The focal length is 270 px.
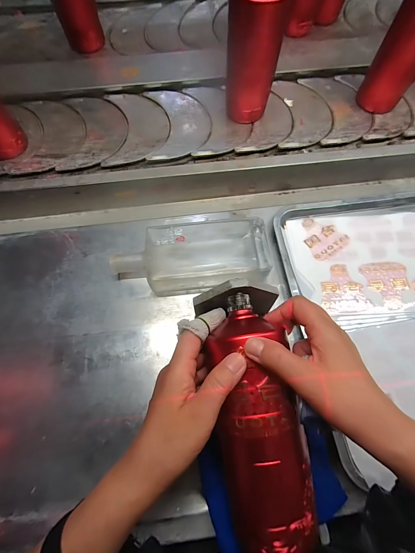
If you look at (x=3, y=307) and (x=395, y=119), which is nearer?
(x=3, y=307)

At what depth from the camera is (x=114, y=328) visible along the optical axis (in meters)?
0.388

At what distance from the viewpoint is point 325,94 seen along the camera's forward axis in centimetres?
53.9

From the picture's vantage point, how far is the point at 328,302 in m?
0.396

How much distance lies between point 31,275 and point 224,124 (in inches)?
16.94

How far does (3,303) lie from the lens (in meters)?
0.406

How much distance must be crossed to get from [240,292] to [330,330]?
91 mm

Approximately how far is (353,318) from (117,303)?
34.1cm

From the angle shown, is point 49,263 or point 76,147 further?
point 76,147

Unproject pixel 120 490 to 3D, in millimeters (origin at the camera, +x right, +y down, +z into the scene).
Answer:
(-65, 160, 203)

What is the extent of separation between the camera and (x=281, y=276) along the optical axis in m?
0.415

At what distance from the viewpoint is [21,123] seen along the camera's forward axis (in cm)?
50.2

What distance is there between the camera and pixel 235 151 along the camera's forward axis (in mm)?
482

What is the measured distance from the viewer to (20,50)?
24.04 inches

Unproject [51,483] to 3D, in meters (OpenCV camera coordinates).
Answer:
(-0.179, 0.238, 0.314)

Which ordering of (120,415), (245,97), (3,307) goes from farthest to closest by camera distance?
(245,97), (3,307), (120,415)

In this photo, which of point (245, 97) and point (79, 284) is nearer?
point (79, 284)

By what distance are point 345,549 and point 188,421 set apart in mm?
285

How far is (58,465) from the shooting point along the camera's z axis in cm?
32.0

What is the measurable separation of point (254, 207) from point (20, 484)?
51.2 centimetres

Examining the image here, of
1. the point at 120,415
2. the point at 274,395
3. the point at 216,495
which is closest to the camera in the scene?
the point at 274,395

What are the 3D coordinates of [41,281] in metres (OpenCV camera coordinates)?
(-0.258, 0.008, 0.423)

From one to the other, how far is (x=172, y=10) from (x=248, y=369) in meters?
0.840
